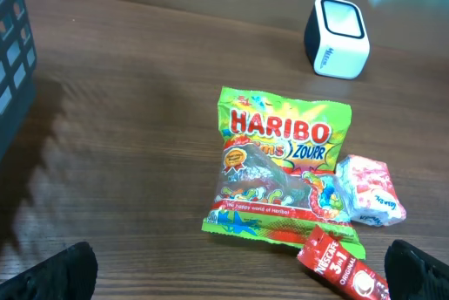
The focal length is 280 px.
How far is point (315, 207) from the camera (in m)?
0.24
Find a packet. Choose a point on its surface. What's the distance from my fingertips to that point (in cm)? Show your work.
Where the fingertips would meet: at (240, 257), depth ≈ 9.5 cm
Packet: at (324, 256), depth ≈ 22.4 cm
Ahead = object depth - fingertip depth = 22.4 - 9.5 = 12.9 cm
Right of the fingertips ≈ 6.5 cm
Down from the fingertips ≈ 4.5 cm
Straight-line distance = √(ahead² + right² + down²) = √(12.9² + 6.5² + 4.5²) = 15.1 cm
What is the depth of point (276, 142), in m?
0.29
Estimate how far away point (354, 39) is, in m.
0.45
